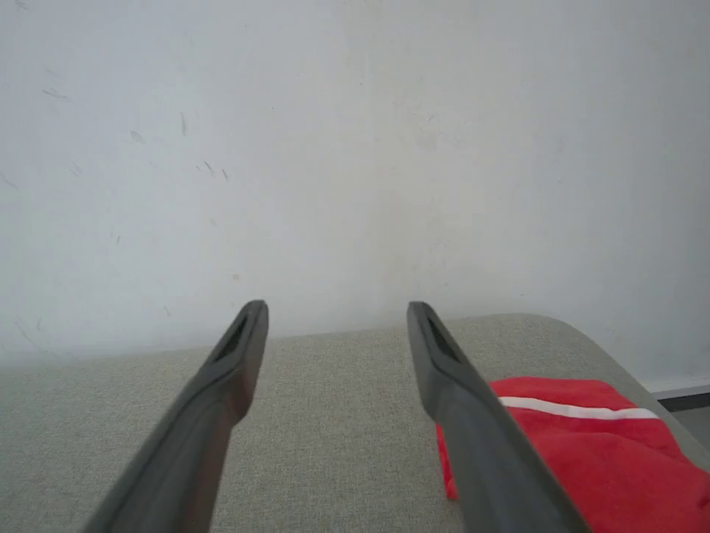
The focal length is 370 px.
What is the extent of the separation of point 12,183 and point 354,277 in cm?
48.9

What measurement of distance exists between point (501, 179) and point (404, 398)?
1.033 ft

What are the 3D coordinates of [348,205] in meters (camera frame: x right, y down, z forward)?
(-0.008, -0.083, 0.496)

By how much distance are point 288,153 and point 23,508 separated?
429 mm

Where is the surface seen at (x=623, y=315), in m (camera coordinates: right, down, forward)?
(0.434, 0.079, 0.595)

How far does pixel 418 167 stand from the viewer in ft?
1.562

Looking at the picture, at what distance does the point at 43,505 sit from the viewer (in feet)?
0.874

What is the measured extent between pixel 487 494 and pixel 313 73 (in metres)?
0.453

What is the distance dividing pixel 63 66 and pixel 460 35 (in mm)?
465

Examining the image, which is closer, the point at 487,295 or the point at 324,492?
the point at 324,492

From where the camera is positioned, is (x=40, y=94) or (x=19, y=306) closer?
(x=40, y=94)

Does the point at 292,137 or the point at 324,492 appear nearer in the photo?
the point at 324,492

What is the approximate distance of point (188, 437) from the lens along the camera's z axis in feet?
0.215

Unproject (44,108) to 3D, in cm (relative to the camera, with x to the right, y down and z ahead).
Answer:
(-38.4, -19.6, 42.2)

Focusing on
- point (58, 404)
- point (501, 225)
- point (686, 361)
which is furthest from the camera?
point (686, 361)

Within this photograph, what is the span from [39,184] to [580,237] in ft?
2.477

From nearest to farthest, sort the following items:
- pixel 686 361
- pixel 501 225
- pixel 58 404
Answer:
pixel 58 404, pixel 501 225, pixel 686 361

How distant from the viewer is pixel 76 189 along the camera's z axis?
0.469 meters

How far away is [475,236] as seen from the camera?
20.62 inches

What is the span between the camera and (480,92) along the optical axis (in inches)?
17.22

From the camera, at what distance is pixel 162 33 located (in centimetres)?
39.7

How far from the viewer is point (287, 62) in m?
0.416

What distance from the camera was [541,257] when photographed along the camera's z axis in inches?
21.32
